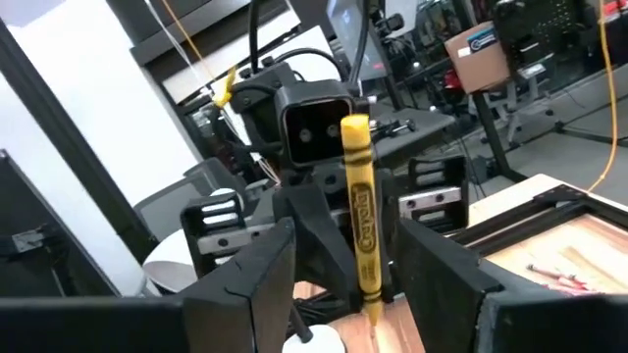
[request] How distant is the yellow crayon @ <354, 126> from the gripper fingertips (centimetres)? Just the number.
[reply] 3.6
